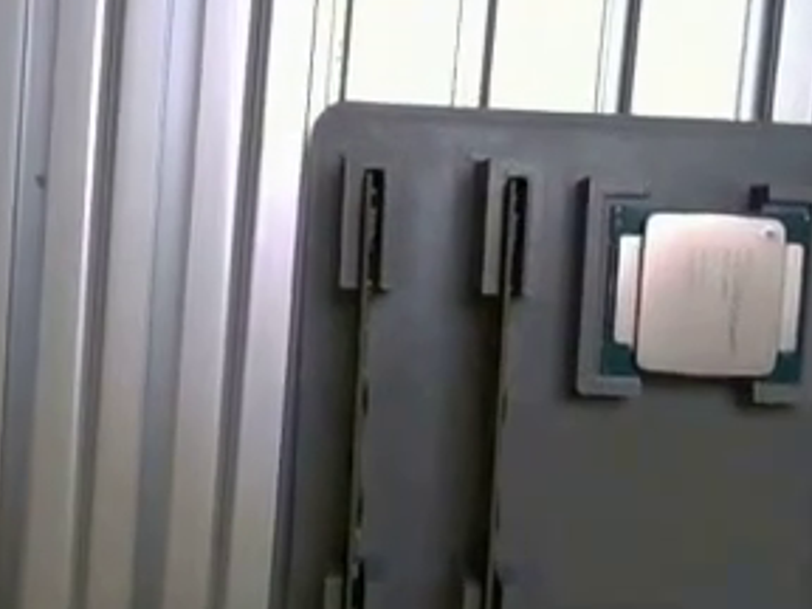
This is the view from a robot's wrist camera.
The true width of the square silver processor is 48 millimetres.
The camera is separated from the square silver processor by 289 millimetres.
